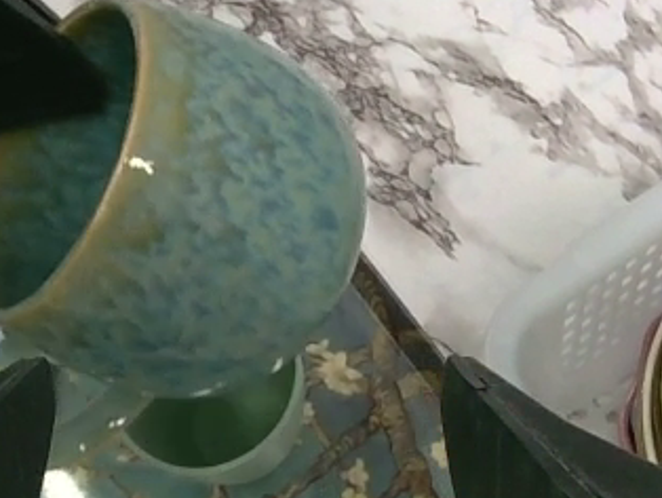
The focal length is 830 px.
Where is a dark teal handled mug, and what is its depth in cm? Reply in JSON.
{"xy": [167, 241], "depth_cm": 18.9}
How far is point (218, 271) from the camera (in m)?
0.196
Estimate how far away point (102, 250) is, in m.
0.186
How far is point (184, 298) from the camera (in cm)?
19.6
